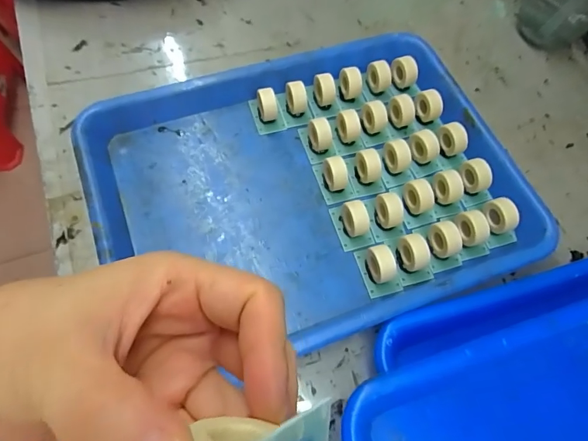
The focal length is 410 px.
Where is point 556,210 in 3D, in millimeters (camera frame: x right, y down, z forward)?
(231, -8, 361)

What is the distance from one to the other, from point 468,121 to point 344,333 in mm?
222

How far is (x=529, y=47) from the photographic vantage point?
17.44 inches

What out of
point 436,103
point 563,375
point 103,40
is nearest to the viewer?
point 563,375

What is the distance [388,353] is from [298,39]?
12.64 inches

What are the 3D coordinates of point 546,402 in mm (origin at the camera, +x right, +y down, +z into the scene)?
(160, 115, 260)

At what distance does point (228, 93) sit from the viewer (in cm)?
36.9

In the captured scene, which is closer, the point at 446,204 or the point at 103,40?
the point at 446,204

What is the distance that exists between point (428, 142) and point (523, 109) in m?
0.136

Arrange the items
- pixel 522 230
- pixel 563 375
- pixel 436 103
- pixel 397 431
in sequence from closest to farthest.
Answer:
pixel 397 431, pixel 563 375, pixel 522 230, pixel 436 103

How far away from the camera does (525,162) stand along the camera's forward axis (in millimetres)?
380

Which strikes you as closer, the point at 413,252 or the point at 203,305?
the point at 203,305

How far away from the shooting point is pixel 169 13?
0.441 metres

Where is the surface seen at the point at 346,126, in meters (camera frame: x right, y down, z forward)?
(0.046, -0.081, 0.354)

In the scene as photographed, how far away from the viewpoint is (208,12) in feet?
1.434

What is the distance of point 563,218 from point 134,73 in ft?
1.351

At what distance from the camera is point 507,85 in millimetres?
421

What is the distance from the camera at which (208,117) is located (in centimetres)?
37.2

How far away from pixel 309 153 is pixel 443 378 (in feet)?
0.672

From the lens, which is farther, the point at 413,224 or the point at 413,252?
the point at 413,224

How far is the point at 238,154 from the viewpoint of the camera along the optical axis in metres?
0.362

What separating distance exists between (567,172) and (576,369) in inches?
7.57

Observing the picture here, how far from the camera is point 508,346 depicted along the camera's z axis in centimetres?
24.1
